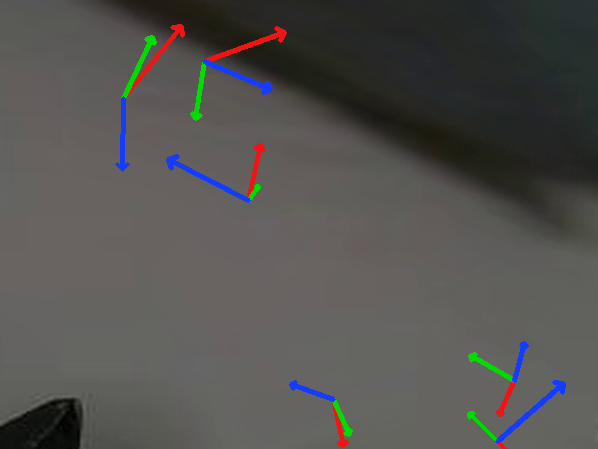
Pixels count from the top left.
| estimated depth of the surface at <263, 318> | 27 cm |
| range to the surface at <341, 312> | 28 cm |
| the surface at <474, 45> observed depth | 26 cm |
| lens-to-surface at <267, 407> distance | 26 cm |
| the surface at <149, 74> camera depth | 31 cm |
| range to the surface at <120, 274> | 27 cm |
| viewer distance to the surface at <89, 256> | 27 cm |
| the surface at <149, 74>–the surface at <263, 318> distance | 10 cm |
